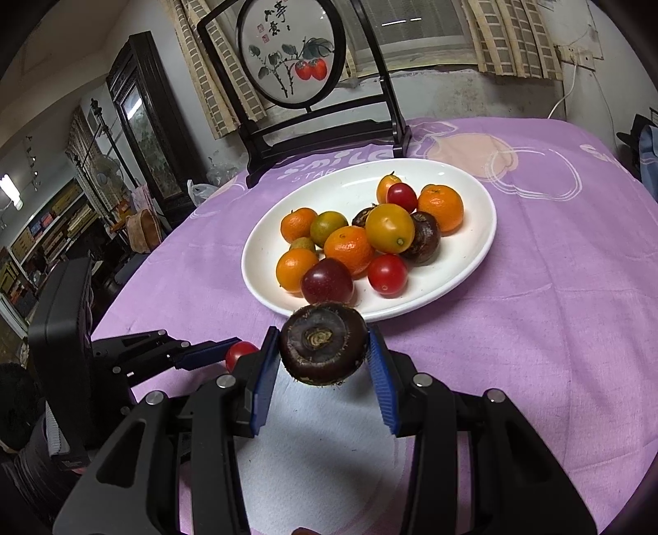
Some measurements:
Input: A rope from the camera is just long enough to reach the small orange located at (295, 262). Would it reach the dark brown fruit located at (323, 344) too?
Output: yes
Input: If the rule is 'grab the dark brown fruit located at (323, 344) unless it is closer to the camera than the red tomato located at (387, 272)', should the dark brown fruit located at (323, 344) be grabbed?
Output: no
